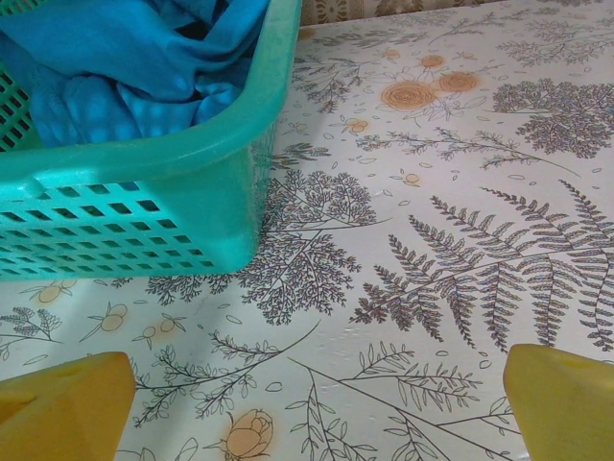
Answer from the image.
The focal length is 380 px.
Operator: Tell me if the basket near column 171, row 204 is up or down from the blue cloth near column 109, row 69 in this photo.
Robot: Down
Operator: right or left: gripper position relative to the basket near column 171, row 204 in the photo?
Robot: Right
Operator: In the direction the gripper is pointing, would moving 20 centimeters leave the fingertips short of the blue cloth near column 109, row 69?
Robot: No
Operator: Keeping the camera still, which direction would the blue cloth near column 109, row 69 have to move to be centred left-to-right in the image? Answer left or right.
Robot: Right
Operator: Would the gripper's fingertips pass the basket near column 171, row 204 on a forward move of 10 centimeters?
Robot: Yes
